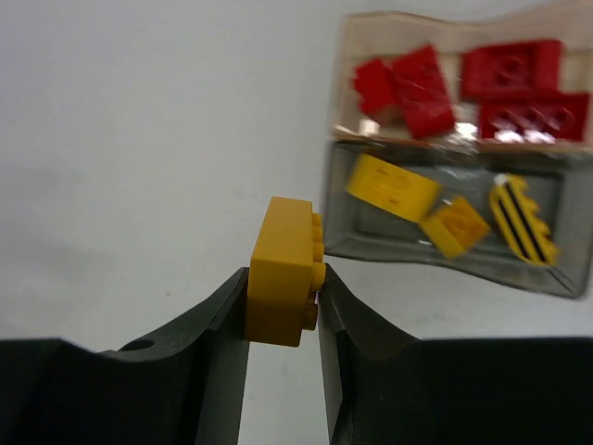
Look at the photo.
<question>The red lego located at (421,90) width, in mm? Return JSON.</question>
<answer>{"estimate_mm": 31}</answer>
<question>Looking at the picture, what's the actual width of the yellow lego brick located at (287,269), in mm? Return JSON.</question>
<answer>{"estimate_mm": 24}</answer>
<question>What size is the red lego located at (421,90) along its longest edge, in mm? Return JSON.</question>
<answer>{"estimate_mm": 54}</answer>
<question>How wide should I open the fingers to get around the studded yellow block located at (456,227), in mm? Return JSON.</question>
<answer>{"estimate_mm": 37}</answer>
